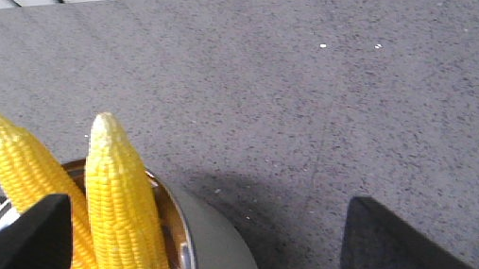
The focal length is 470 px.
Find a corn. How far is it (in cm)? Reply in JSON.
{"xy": [122, 210], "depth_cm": 29.3}
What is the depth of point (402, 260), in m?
0.089
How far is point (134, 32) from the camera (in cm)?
66.9
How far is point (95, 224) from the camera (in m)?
0.303
